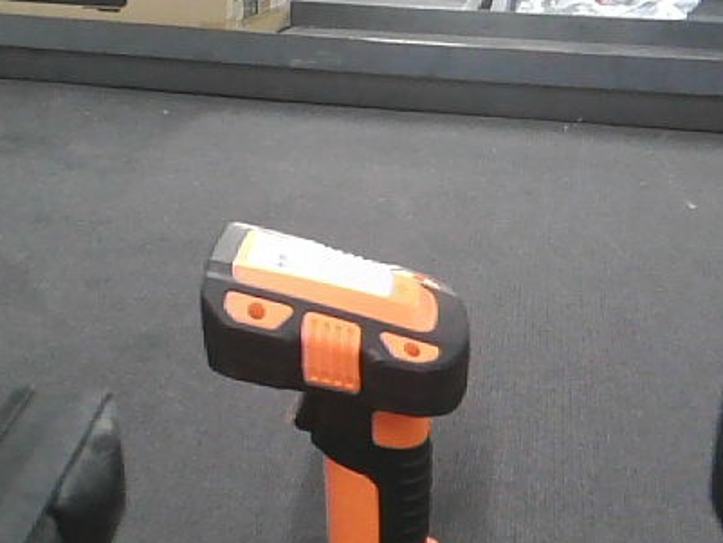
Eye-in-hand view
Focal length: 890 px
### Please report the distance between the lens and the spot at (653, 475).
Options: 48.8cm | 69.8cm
48.8cm

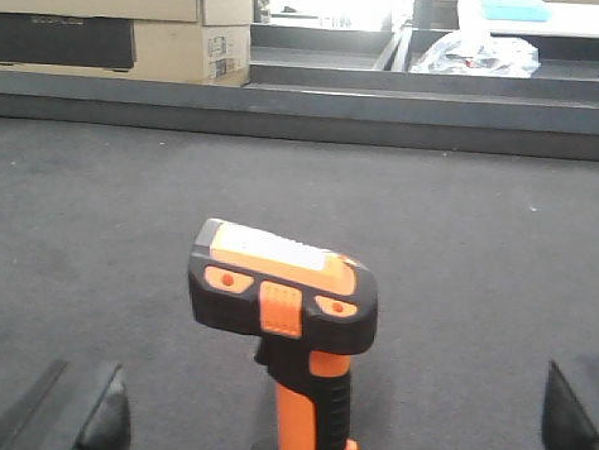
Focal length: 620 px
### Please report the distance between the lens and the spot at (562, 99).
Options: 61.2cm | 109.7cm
109.7cm

